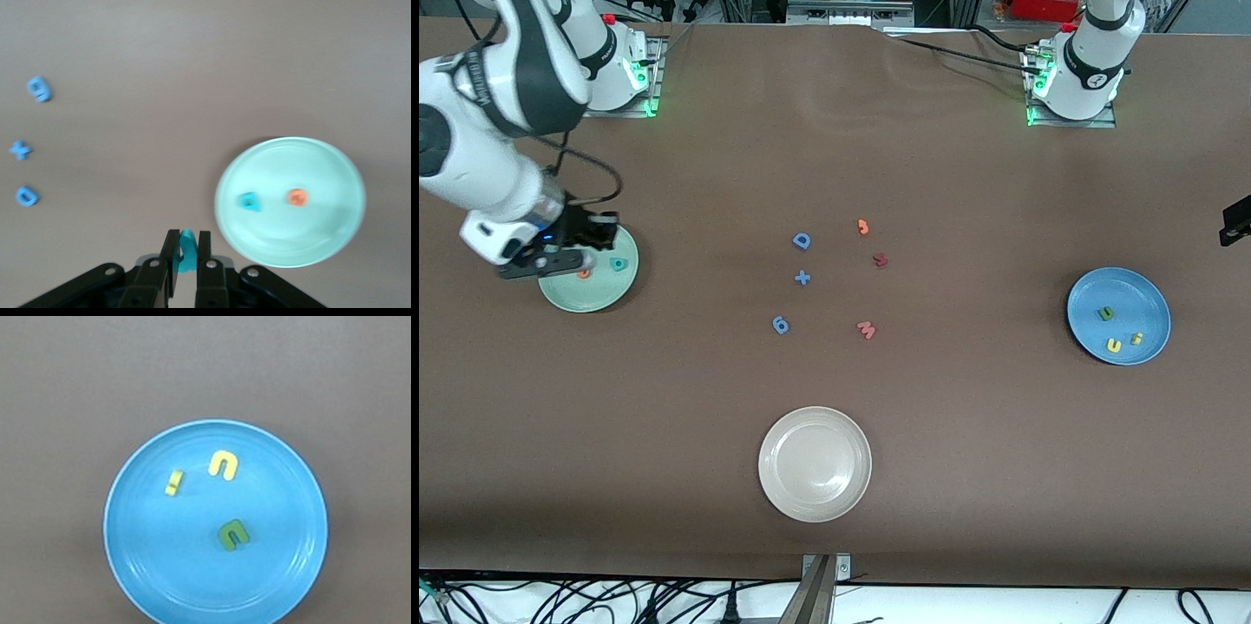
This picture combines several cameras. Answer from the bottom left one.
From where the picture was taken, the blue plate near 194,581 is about 55.8cm away.
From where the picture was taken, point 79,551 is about 56.6cm away.
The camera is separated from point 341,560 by 55.7cm.
